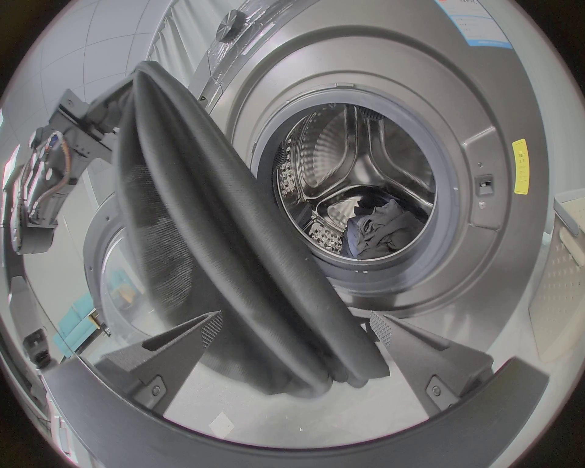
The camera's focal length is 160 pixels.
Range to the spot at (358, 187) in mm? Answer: 447 mm.
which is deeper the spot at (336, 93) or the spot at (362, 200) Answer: The spot at (362, 200).
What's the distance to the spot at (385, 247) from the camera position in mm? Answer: 307 mm.
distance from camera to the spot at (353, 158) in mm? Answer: 399 mm.
